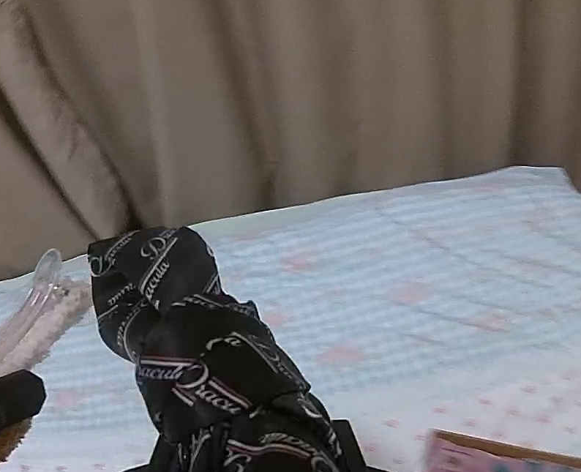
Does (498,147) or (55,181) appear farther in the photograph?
(498,147)

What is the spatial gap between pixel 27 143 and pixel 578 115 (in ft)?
3.520

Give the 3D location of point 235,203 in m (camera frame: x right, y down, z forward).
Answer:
(-0.104, -0.064, 0.863)

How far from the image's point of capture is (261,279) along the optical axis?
2.156 ft

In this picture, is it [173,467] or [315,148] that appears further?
[315,148]

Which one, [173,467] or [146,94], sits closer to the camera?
[173,467]

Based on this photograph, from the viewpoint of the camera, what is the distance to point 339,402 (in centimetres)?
50.7

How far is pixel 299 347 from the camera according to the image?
1.890 ft

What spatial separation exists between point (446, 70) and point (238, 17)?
368mm

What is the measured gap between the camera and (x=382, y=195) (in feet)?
2.441

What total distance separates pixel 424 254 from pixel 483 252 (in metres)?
0.095

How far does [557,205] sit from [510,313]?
0.868 ft

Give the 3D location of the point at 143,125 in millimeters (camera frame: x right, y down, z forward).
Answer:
(-255, -204, 754)

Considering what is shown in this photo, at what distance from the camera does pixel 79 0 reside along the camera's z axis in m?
0.606

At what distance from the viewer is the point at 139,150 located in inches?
30.72

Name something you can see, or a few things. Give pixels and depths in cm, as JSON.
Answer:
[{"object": "scarf", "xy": [253, 442], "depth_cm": 8.4}]

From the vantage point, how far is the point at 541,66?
747mm

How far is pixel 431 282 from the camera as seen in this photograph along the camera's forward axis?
617 millimetres
